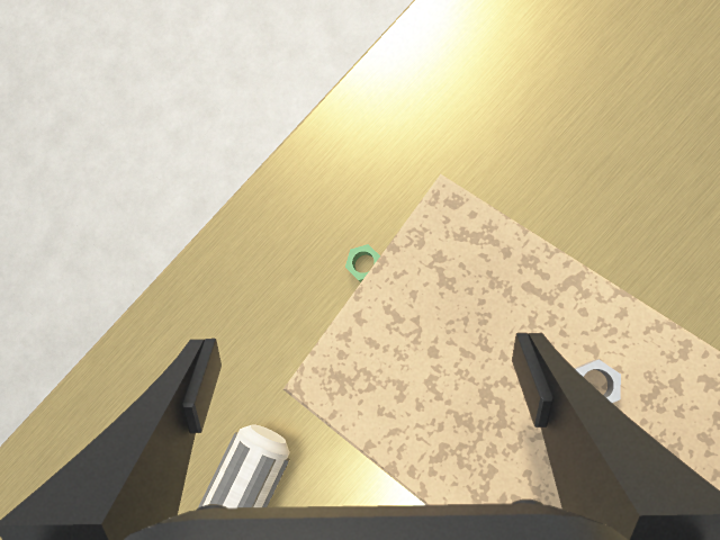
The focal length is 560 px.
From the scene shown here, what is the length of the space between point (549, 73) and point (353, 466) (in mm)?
174

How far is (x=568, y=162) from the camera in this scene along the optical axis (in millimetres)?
218

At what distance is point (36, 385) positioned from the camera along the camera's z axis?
1182mm

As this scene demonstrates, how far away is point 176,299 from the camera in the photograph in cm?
23.3

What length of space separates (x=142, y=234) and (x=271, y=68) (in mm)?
462

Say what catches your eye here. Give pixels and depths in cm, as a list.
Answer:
- box (455,370): 13.5 cm
- nut (609,375): 12.6 cm

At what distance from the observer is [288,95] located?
1.212m

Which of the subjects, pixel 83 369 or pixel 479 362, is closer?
pixel 479 362

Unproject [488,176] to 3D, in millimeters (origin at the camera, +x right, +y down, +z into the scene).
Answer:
(51, -37, 222)

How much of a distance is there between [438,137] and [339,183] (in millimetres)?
45

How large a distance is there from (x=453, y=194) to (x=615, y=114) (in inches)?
4.52

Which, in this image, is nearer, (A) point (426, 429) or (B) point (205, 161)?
(A) point (426, 429)

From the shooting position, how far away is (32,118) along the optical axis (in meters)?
1.307

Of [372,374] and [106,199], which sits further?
[106,199]

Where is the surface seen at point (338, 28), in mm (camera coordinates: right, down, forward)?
(-48, -530, 1222)

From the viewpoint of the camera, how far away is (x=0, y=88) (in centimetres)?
133.7

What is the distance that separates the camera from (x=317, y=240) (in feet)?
0.749

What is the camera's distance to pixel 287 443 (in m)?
0.215
